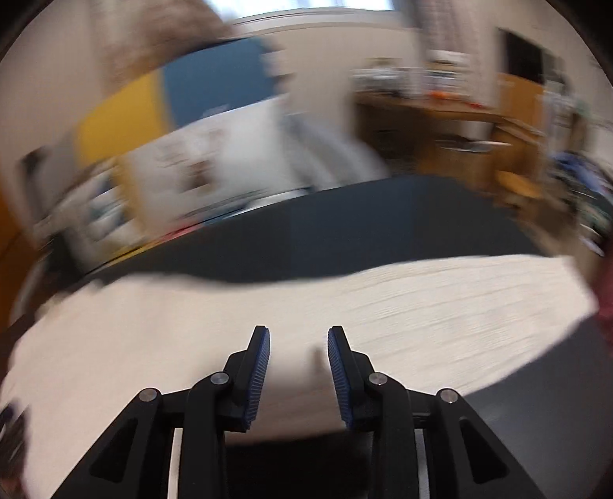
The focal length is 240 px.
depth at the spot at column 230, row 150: 60.0 centimetres
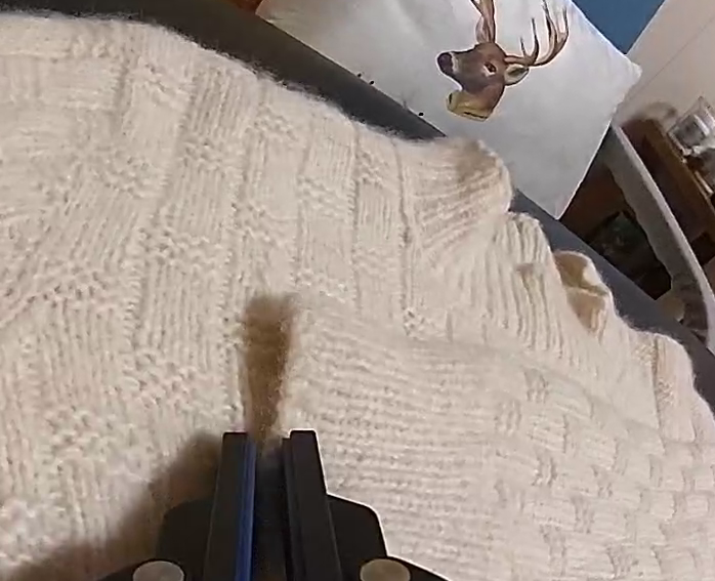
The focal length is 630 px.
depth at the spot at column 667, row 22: 112.2 centimetres
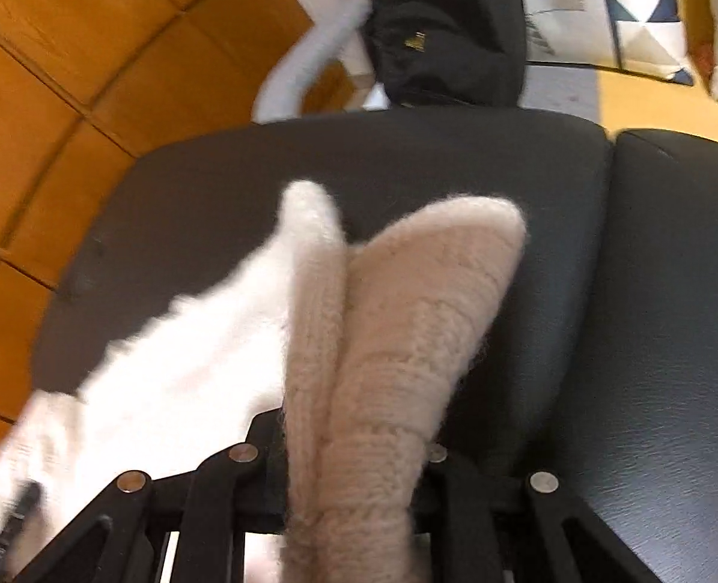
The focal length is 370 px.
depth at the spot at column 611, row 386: 12.5 centimetres
